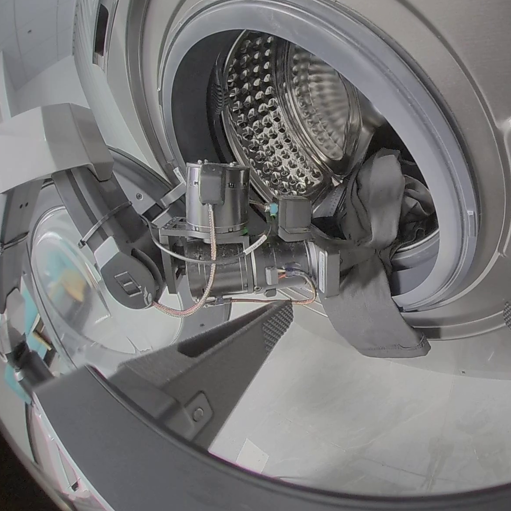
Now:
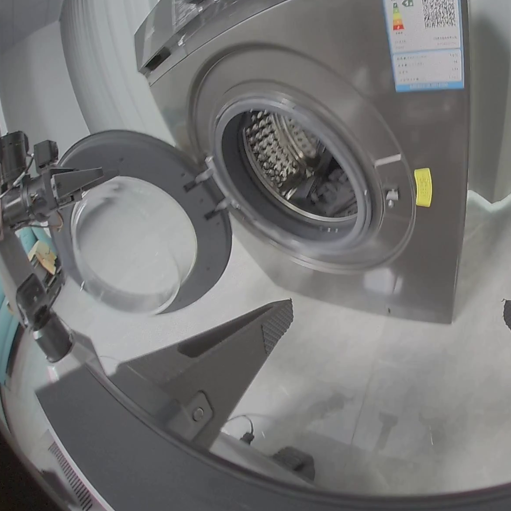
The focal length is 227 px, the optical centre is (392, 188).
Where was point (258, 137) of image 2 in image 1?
[262, 137]
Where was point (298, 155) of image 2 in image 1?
[320, 158]
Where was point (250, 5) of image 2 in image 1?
out of view
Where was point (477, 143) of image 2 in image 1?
out of view
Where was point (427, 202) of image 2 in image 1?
out of view
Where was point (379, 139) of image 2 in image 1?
out of view
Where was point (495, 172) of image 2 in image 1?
out of view
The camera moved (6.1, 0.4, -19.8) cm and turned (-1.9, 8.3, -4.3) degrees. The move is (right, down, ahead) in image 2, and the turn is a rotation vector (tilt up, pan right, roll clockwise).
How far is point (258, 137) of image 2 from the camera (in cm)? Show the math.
Same point in image 1: (262, 137)
Lens distortion: too large to triangulate
Depth by eye ≈ 57.8 cm
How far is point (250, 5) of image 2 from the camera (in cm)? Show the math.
Same point in image 1: out of view, so can't triangulate
Depth by eye ≈ 18.2 cm
